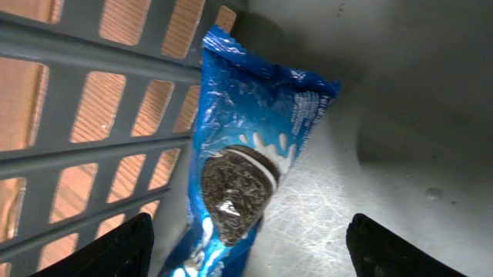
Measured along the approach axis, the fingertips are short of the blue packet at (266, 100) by 0.026 m.
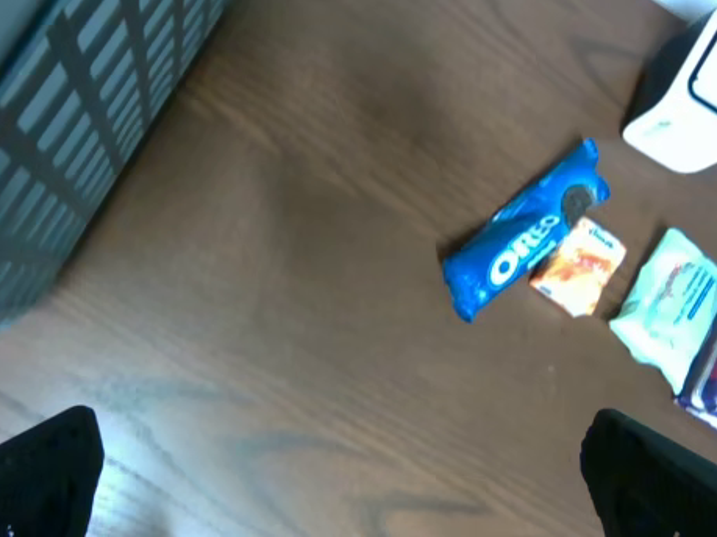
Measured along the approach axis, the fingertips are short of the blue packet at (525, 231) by 0.308 m.
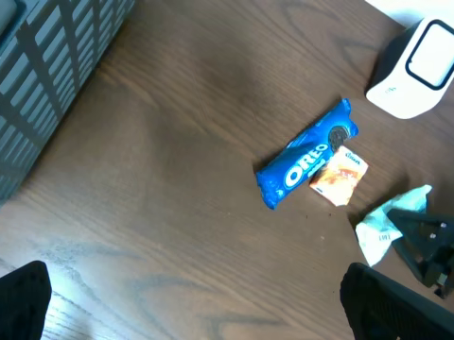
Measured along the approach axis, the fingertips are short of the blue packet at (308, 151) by 0.311 m.
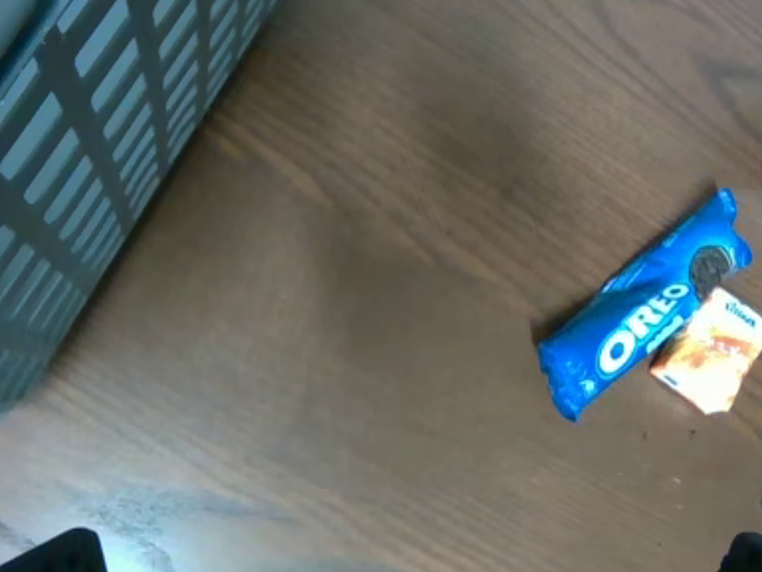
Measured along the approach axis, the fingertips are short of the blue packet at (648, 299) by 0.311 m.
